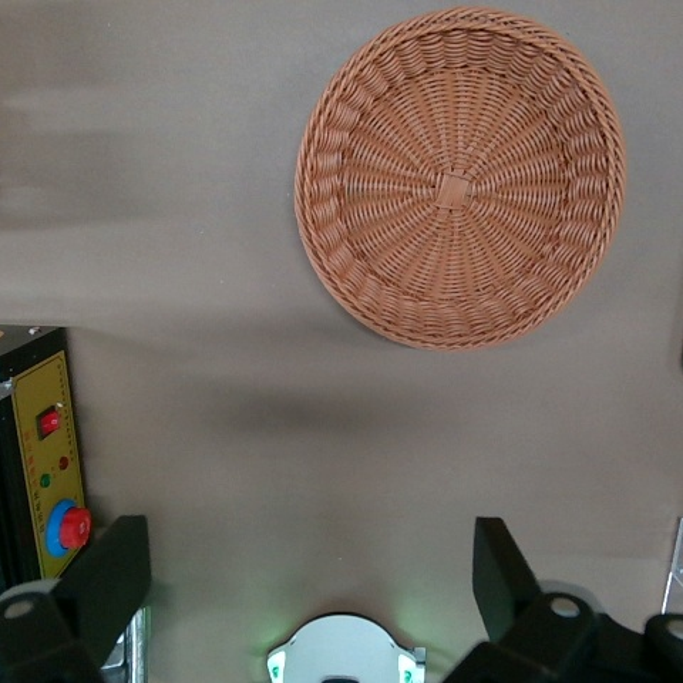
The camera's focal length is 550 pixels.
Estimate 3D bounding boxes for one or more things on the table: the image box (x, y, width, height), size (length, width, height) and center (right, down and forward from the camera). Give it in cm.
round wicker basket: [295, 7, 330, 343]; [28.6, 28.0, 5.9]; [10.5, -14.0, 51.6] cm

